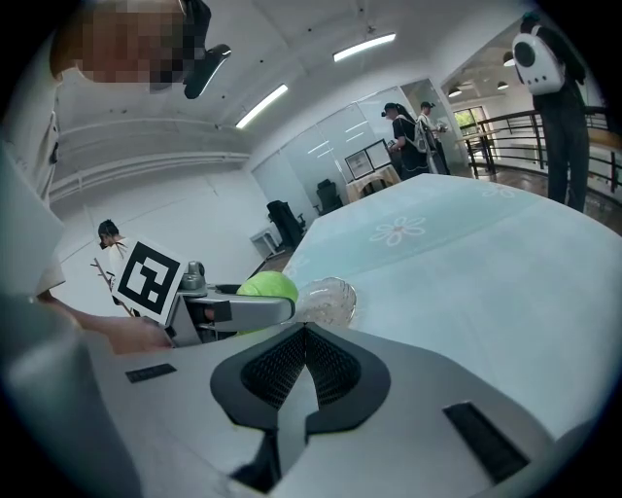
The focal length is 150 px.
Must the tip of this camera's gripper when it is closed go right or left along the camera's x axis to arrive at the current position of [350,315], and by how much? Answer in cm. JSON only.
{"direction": "right", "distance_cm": 6.4}

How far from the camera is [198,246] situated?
7.356ft

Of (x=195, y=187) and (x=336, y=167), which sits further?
(x=336, y=167)

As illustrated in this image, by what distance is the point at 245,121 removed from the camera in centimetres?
214.5

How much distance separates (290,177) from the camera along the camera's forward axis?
3.570 m

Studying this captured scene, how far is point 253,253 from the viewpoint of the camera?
10.648 ft

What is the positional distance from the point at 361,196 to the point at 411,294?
8.979ft

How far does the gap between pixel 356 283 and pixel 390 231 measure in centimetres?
20.1

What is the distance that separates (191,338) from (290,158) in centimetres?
402.5

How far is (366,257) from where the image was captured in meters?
0.332

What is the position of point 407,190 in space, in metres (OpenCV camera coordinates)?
(0.453, -0.270, 0.585)

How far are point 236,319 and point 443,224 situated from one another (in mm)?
417

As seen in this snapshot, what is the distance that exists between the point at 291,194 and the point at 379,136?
2.570 metres

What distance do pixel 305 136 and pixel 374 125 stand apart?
1619 millimetres

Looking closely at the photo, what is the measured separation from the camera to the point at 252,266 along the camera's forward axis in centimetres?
311.2

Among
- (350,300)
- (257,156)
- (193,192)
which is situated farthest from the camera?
(257,156)

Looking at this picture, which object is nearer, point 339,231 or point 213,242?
point 339,231

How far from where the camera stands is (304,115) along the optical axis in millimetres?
2787

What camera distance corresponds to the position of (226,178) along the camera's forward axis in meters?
3.162

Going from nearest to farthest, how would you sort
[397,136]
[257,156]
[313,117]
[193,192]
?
[397,136] < [193,192] < [313,117] < [257,156]

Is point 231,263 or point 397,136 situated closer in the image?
point 397,136

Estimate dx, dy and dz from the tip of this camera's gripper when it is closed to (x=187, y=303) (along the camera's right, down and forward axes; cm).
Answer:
(-11.2, 0.1, 0.7)

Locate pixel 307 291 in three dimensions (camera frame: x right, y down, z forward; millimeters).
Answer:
(-5, 90, 303)

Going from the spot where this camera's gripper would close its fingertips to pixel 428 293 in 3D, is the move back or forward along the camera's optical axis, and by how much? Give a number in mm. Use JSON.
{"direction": "forward", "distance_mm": 65}

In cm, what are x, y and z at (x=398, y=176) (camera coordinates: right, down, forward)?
(167.9, -135.8, 237.8)

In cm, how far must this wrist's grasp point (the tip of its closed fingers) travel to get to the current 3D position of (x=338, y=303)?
14.5

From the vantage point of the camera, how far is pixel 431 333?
127mm
